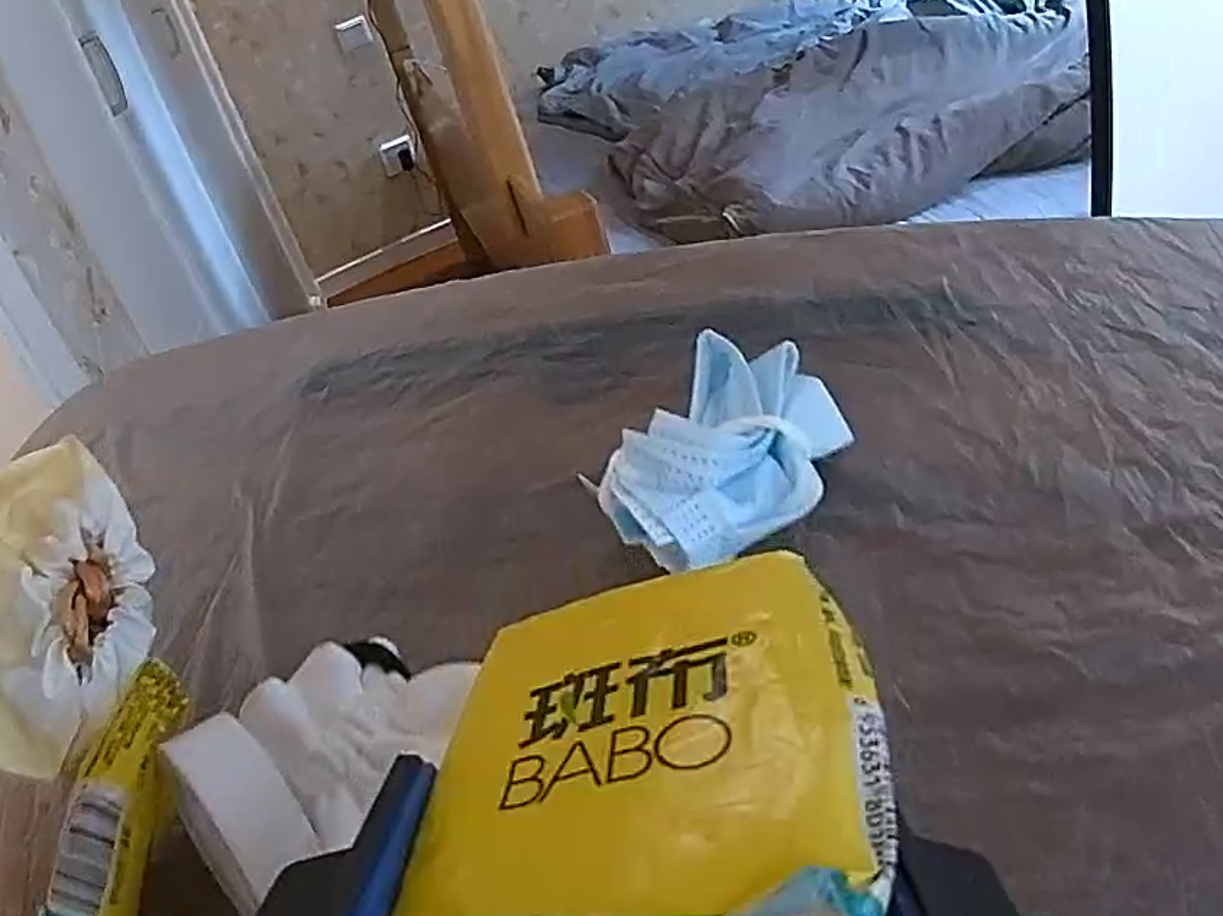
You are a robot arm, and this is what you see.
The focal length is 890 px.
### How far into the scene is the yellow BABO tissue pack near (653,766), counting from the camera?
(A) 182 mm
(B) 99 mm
B

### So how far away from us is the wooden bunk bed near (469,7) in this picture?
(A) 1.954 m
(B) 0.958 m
B

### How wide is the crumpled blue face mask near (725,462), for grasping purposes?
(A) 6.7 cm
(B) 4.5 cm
B

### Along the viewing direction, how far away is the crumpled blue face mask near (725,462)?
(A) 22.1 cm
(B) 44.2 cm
A

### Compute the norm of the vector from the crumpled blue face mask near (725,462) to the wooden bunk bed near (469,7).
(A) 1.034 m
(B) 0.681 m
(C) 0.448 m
A

